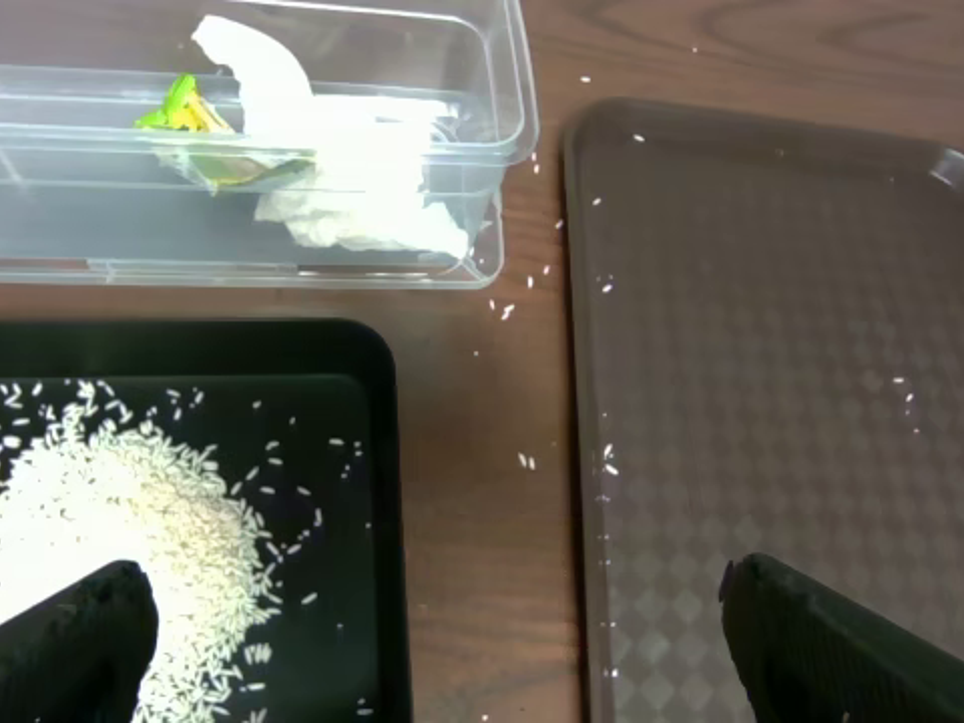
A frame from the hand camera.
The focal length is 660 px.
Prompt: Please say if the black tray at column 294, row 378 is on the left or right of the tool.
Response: left

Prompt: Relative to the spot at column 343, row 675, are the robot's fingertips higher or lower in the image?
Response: higher

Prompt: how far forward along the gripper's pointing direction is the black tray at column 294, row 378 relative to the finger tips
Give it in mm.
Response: roughly 214 mm

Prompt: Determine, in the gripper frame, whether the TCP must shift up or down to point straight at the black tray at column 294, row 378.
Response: down

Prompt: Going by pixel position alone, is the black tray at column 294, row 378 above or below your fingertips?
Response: above

